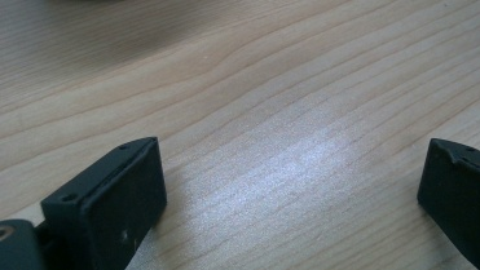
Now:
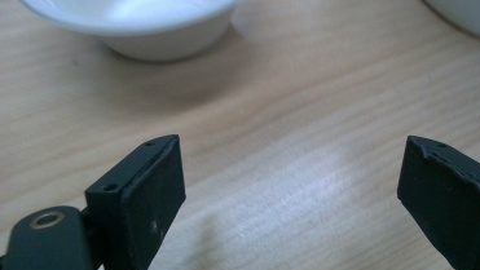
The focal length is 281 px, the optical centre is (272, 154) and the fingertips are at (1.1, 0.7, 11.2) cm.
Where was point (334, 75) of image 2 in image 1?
[324, 8]
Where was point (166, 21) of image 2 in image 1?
out of view
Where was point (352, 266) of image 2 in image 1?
[348, 247]
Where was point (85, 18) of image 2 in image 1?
out of view
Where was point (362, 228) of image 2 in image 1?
[359, 198]
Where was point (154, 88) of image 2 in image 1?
[93, 34]
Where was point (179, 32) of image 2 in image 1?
out of view
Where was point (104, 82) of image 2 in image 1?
[28, 28]
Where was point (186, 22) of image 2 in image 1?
out of view
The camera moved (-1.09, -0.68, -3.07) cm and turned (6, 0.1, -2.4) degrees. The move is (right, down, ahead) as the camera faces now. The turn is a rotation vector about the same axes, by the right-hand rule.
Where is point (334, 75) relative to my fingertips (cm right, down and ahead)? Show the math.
Match in image 1: (324, 8)
Lens distortion: small
With the camera's turn undone = (324, 8) rotated by (-6, -0.1, 2.4) degrees = (326, 46)
Shift in y = 46 - 75 = -29 px
Pixels from centre = 46 - 154 = -108 px
Depth = (focal length × move down - pixels from centre × move ahead) / shift = (281 × (-0.68) - (-108) × (-3.07)) / (-29) = (-191.08 - 331.56) / (-29) = -522.64 / (-29) = 18.0 cm
Right of the camera = (x - centre x) × depth / focal length = (334 - 272) × 18.0 / 281 = 4.0 cm
Down from the camera = (y - centre y) × depth / focal length = (75 - 154) × 18.0 / 281 = -5.1 cm
Offset = (right, down, depth) - fingertips = (4.0, -5.1, 18.0) - (1.1, 0.7, 11.2) = (2.9, -5.8, 6.8) cm
Between the fingers? no
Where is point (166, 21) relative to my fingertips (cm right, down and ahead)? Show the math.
Match in image 1: out of view, so can't triangulate
Estimated depth ≈ 13.3 cm
Right of the camera = (x - centre x) × depth / focal length = (166 - 272) × 13.3 / 281 = -5.0 cm
Down from the camera = (y - centre y) × depth / focal length = (21 - 154) × 13.3 / 281 = -6.3 cm
Offset = (right, down, depth) - fingertips = (-5.0, -6.3, 13.3) - (1.1, 0.7, 11.2) = (-6.1, -7.0, 2.1) cm
Between the fingers? no
